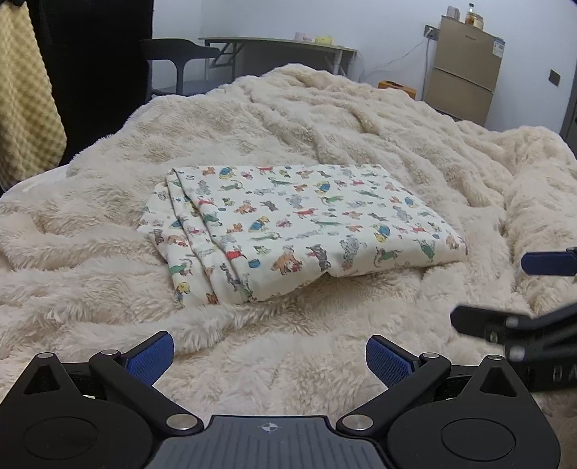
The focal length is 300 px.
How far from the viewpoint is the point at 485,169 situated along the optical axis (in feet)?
1.82

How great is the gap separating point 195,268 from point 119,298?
0.06m

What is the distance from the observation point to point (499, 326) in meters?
0.11

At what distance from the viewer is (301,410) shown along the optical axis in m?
0.14

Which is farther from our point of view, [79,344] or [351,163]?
[351,163]

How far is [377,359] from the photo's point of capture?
0.12 m

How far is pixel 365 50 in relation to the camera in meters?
1.76

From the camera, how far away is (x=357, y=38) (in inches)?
68.39

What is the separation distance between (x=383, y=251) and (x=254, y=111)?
0.43 m

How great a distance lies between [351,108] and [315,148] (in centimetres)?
28.0

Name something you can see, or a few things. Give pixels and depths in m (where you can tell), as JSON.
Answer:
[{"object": "fluffy cream blanket", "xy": [83, 262], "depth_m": 0.206}, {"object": "long counter", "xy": [273, 40], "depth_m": 1.559}, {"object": "dark chair", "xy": [173, 61], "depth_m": 1.167}, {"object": "folded garment", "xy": [295, 231], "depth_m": 0.255}, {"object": "tan cabinet", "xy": [463, 69], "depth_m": 1.251}, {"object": "yellow checked towel", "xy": [8, 101]}]

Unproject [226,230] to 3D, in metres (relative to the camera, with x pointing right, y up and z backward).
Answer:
(-0.056, 0.004, -0.267)

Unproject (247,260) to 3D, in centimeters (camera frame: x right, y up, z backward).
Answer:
(-2.9, -1.8, -21.0)

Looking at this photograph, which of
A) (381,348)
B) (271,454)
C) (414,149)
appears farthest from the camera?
(414,149)

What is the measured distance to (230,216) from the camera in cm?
28.6

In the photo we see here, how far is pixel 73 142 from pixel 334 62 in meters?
1.49

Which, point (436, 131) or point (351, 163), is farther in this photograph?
point (436, 131)

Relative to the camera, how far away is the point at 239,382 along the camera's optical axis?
0.513ft
